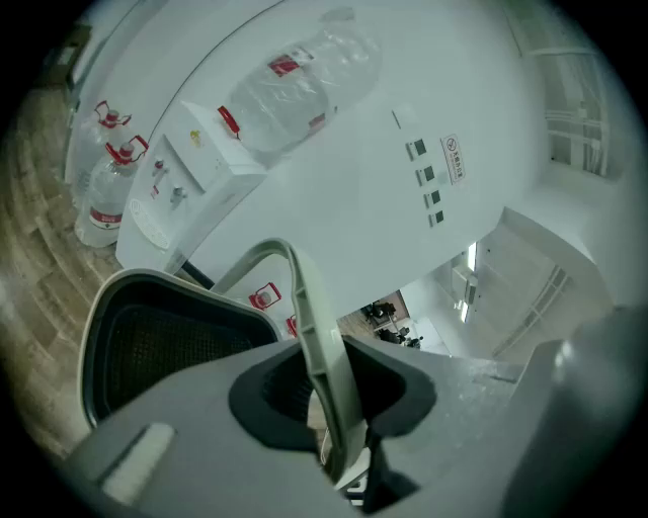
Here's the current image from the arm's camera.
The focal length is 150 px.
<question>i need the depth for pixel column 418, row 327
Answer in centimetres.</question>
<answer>425.5</answer>
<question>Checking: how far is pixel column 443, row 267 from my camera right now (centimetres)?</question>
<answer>354.2</answer>
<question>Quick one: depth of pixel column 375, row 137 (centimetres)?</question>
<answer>50.0</answer>
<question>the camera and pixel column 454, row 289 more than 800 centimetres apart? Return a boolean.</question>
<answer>false</answer>
